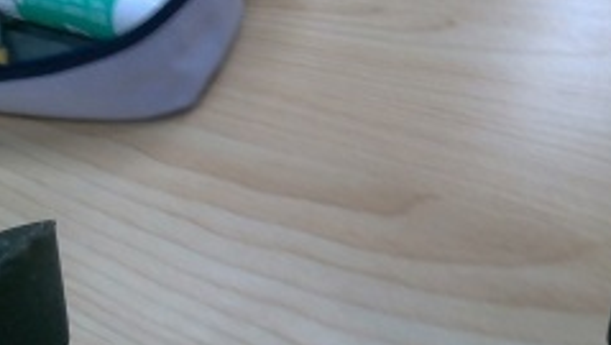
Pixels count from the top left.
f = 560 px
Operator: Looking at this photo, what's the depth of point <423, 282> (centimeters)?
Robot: Point <423, 282> appears at a camera distance of 16.7cm.
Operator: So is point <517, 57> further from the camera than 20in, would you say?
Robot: no
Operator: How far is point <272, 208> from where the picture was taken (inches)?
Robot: Relative to the camera, point <272, 208> sits at a depth of 7.4in.
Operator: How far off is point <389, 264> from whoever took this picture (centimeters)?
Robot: The distance from the camera to point <389, 264> is 17.2cm.
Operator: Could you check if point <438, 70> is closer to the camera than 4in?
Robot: no
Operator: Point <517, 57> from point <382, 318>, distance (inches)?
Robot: The estimated distance from point <382, 318> to point <517, 57> is 5.1in.
